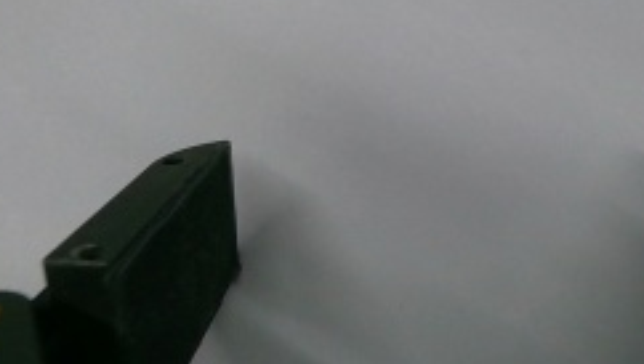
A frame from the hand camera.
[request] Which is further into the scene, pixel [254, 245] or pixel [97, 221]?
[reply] pixel [254, 245]
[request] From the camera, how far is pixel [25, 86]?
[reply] about 0.127 m
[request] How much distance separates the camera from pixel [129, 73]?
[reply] about 0.126 m
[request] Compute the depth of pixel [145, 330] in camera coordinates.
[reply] about 0.067 m
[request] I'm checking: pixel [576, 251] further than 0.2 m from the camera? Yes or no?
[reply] no
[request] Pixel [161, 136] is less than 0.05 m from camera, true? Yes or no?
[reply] no
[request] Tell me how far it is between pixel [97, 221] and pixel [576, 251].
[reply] about 0.076 m
